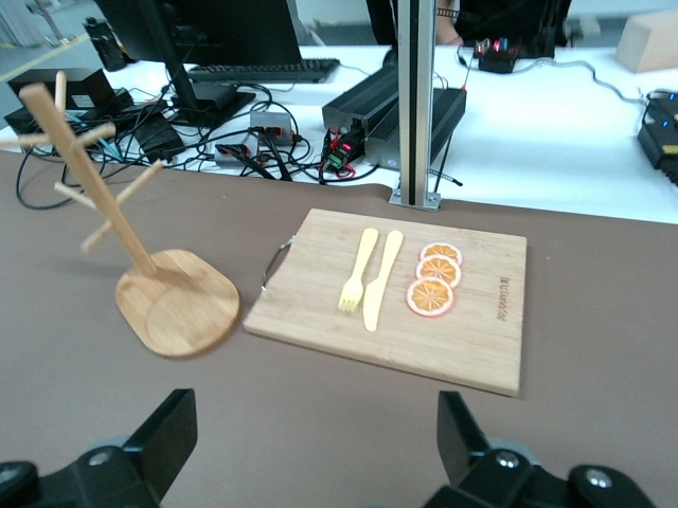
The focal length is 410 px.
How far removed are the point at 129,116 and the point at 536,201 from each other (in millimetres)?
911

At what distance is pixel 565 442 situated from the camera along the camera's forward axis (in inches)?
15.55

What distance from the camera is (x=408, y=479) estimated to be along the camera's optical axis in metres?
0.387

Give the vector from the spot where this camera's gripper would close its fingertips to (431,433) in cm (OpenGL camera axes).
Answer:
(10.1, -11.6, -25.1)

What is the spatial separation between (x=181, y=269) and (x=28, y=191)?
50.3cm

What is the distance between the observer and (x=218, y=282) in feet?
1.920

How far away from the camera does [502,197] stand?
26.61 inches

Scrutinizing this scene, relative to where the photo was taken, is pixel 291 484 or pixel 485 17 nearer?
pixel 291 484

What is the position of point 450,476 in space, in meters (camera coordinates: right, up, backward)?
(0.035, -0.070, -0.130)

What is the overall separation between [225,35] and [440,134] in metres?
0.542

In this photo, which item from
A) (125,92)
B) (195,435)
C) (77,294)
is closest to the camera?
(195,435)

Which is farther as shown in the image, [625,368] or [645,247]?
[645,247]

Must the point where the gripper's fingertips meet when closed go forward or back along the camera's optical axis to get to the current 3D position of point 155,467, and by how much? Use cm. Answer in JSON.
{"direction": "back", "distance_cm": 4.6}

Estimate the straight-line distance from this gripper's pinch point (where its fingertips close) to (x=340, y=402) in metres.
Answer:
0.301

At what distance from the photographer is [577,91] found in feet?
2.970

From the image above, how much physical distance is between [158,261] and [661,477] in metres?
0.656

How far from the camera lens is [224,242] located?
66.0 centimetres

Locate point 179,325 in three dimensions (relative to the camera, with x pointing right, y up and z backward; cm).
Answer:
(-21.4, -8.8, -53.9)

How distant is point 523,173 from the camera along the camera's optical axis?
28.22 inches

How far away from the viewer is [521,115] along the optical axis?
0.856 m

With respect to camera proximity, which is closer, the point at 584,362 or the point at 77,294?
the point at 584,362

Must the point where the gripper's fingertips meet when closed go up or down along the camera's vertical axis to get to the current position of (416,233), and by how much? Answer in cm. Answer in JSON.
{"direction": "up", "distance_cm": 9.9}

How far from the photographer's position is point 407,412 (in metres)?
0.433

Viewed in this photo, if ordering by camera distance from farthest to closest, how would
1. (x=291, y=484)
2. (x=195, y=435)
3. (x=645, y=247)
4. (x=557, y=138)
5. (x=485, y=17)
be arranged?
(x=485, y=17), (x=557, y=138), (x=645, y=247), (x=291, y=484), (x=195, y=435)

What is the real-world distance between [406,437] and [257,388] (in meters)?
0.175

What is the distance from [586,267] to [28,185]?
105.5 cm

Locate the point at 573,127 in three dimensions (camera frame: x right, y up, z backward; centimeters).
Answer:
(45.6, 25.9, -80.3)
